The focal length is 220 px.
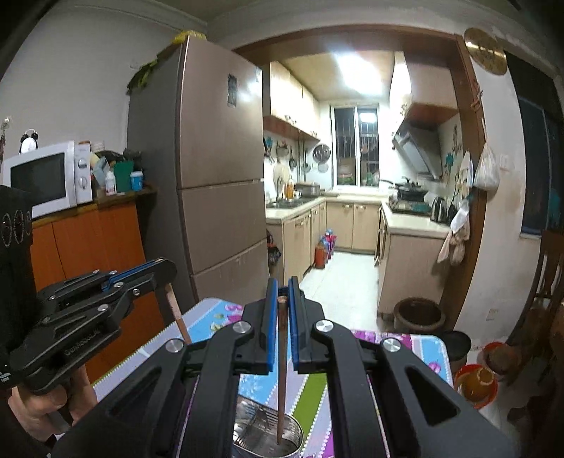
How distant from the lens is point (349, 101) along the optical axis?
282.0 cm

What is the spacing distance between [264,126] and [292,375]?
2.248 metres

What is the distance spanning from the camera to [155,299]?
90.1 cm

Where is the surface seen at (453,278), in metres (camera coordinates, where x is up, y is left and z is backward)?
(-0.313, -1.169, -1.124)

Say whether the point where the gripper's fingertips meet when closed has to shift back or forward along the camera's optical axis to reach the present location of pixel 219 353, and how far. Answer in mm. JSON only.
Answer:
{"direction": "back", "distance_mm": 67}

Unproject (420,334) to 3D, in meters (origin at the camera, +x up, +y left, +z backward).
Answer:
(-0.608, -0.828, -1.007)

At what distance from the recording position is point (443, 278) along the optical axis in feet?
4.088

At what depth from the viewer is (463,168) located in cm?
91.8

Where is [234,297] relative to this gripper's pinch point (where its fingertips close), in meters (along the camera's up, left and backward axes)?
(-0.290, 0.251, -0.926)

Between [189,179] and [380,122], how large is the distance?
123.56 inches

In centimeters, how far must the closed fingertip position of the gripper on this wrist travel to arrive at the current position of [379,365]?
7.7

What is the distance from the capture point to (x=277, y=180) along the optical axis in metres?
2.660

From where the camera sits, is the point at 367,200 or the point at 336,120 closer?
the point at 367,200

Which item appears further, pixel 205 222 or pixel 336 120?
pixel 336 120

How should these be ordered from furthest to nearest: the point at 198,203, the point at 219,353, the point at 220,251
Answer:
1. the point at 220,251
2. the point at 198,203
3. the point at 219,353

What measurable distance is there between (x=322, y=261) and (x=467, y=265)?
177.1 cm

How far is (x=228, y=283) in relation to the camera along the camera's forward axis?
1.010 m

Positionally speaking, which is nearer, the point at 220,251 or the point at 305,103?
the point at 220,251

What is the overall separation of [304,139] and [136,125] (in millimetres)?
2614

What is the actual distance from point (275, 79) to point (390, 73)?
4.255 feet

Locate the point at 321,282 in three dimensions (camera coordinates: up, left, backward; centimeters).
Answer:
(-52.5, -41.4, -227.3)

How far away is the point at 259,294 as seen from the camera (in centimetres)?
125.8

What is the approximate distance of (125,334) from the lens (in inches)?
27.98

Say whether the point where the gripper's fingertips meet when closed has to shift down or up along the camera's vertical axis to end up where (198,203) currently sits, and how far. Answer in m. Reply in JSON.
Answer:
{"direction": "up", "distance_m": 0.155}

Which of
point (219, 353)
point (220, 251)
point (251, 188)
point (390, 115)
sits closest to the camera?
point (219, 353)

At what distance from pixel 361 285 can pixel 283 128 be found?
6.246 feet

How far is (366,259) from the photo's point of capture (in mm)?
2795
